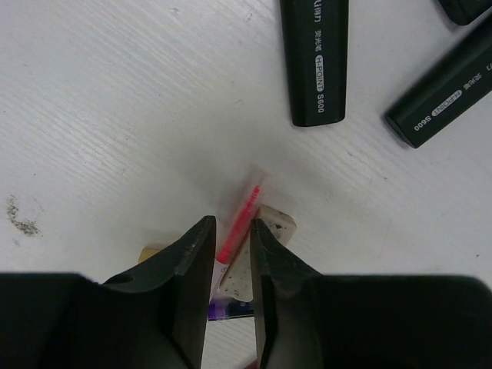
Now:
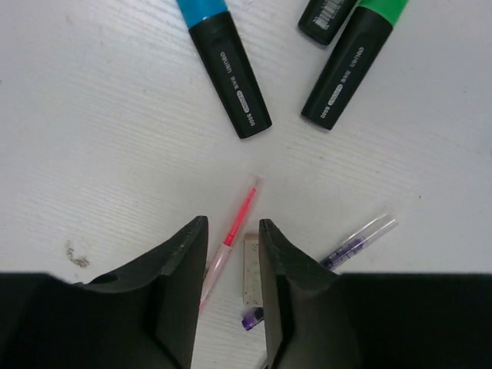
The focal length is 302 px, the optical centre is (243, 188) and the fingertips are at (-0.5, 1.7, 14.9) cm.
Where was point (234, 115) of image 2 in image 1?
[304, 91]
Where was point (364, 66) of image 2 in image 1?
out of view
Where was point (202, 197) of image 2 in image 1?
[214, 185]
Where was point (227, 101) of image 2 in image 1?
[299, 66]
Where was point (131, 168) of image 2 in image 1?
[127, 121]
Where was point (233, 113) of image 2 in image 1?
[303, 87]
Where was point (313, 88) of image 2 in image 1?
[416, 84]
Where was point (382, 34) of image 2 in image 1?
out of view
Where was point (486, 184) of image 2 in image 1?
out of view
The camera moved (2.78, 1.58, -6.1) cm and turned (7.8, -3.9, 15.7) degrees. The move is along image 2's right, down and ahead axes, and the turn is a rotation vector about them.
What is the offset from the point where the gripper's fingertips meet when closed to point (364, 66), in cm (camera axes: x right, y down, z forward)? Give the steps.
In image 1: out of view, so can't triangulate
Depth by eye ≈ 18.7 cm
Right of the camera ≈ 7.6 cm
Down from the camera ≈ -7.7 cm
Offset = (right, down, depth) - fingertips = (7.6, -7.7, 18.7) - (-0.5, 1.7, 14.9) = (8.1, -9.4, 3.8) cm
Would the fingertips close on that exact spot? no
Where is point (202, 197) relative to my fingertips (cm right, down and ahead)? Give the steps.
In image 1: (214, 185)
Lens distortion: small
Without the rotation = (214, 185) rotated by (-7.8, 3.9, -15.7) degrees = (240, 231)
Parallax in x = 240 - 202 = 38 px
Pixels from centre = 240 - 243 = -3 px
Depth = (focal length * move right - pixels from centre * move ahead) / parallax = (302 * 2.78 - (-3) * (-6.1)) / 38 = (839.56 - 18.3) / 38 = 821.26 / 38 = 21.6 cm
Right of the camera = (x - centre x) * depth / focal length = (202 - 243) * 21.6 / 302 = -2.9 cm
Down from the camera = (y - centre y) * depth / focal length = (197 - 188) * 21.6 / 302 = 0.6 cm
Offset = (right, down, depth) - fingertips = (-2.9, 0.6, 21.6) - (-0.5, 1.7, 14.9) = (-2.4, -1.1, 6.7) cm
Would the fingertips close on that exact spot? no
